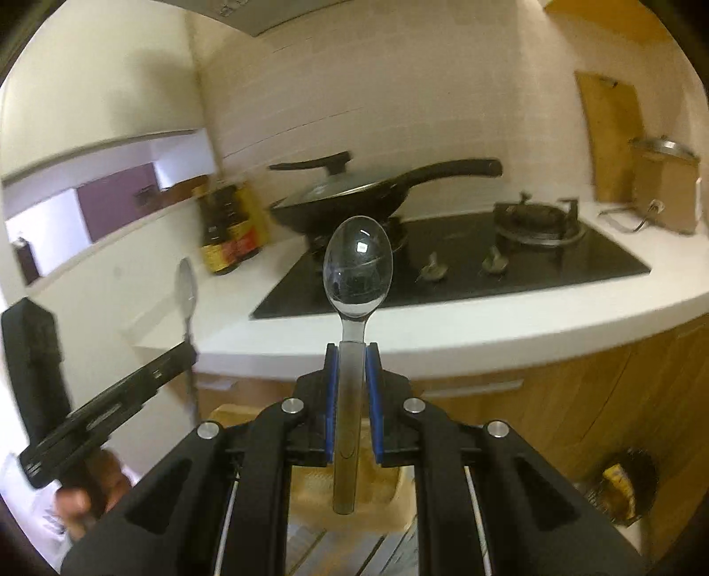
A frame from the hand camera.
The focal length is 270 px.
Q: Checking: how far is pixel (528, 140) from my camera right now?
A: around 604 millimeters
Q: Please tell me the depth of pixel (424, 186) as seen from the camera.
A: around 759 millimeters
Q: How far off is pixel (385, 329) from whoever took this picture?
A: around 346 millimeters
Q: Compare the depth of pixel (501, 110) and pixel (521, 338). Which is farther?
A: pixel (501, 110)
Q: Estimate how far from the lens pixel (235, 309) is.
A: around 513 millimeters
